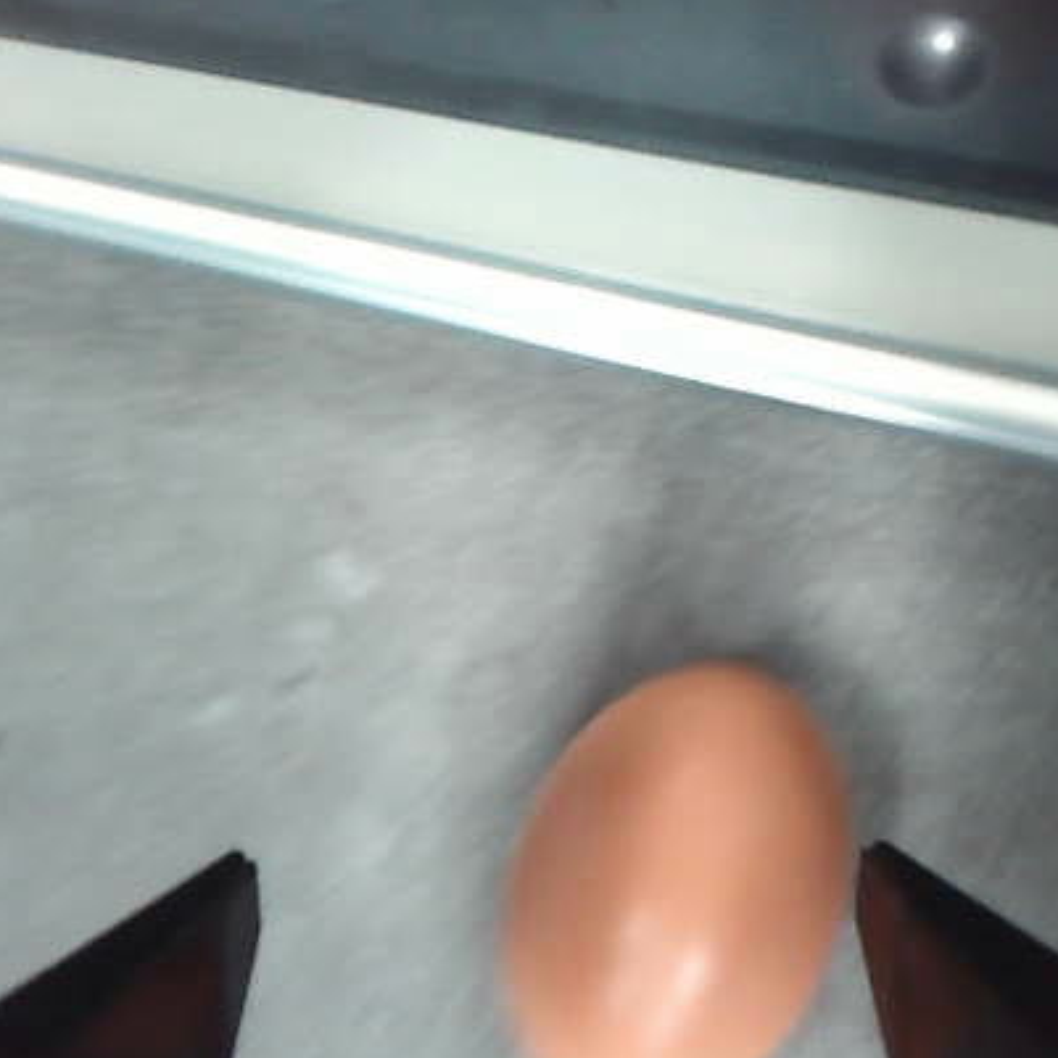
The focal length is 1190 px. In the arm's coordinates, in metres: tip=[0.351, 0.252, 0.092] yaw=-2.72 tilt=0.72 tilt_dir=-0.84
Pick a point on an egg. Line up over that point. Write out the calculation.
Egg: pixel (679, 890)
Going straight down, the gripper lands at: (617, 902)
Gap right in the image ≈ 0.008 m
Gap up in the image ≈ 0.002 m
Image right, in the arm's axes = (cos(yaw), sin(yaw)) = (cos(-2.72), sin(-2.72)) = (-0.912, -0.409)
Image up, in the arm's axes = (-sin(yaw), cos(yaw)) = (0.409, -0.912)
Move = gap right · image right + gap up · image up = 0.008 · (-0.912, -0.409) + 0.002 · (0.409, -0.912) = (-0.006, -0.005) m
New position = tip + move = (0.351, 0.252) + (-0.006, -0.005) = (0.345, 0.247) m
Distance to move = √((-0.006)² + (-0.005)²) = 0.008 m
Lined up before moving (within 0.02 m)? 0.008 < 0.02, so yes
